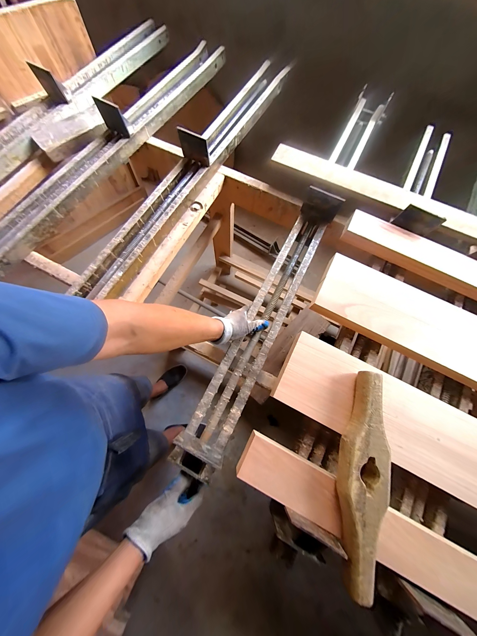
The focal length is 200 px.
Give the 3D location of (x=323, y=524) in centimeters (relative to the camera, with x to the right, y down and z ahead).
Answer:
(16.8, 41.0, 40.0)

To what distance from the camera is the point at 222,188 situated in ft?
2.675

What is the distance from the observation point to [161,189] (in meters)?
0.702

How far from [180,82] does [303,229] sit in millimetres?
902

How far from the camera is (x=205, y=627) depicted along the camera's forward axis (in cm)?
88.0

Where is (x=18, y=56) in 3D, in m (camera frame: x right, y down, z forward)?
(-0.882, -1.048, 0.808)

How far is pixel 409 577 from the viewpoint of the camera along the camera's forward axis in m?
0.384

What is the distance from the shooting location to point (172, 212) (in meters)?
0.676

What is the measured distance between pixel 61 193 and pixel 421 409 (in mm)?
1236

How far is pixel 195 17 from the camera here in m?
1.061

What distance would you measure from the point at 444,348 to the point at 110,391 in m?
0.897

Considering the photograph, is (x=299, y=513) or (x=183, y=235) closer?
(x=299, y=513)

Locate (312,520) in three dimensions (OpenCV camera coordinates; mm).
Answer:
(148, 404, 404)

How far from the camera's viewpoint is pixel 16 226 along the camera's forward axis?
0.651 m

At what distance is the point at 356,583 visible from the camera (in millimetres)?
337

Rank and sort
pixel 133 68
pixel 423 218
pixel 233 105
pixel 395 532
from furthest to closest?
pixel 133 68
pixel 233 105
pixel 423 218
pixel 395 532

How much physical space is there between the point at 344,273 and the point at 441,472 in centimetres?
49.6

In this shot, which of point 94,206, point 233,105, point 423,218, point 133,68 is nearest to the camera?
point 423,218

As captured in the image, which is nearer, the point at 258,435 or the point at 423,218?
the point at 258,435

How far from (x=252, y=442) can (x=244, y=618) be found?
40.51 inches

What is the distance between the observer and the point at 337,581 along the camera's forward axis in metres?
0.794

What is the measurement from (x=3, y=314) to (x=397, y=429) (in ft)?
2.241

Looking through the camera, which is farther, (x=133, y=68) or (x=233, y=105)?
(x=133, y=68)
